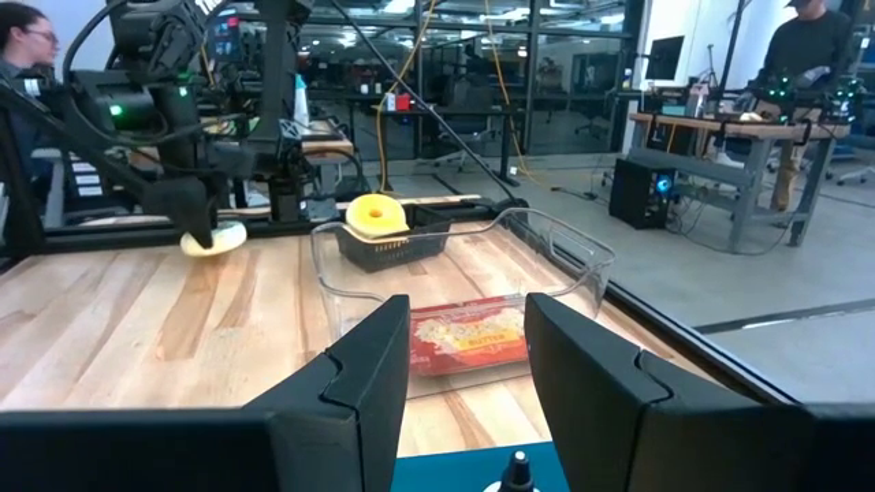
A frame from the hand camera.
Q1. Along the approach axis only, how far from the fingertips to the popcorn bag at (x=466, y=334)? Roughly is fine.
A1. 26 centimetres

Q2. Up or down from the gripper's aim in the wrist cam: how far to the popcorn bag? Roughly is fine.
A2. Down 17 centimetres

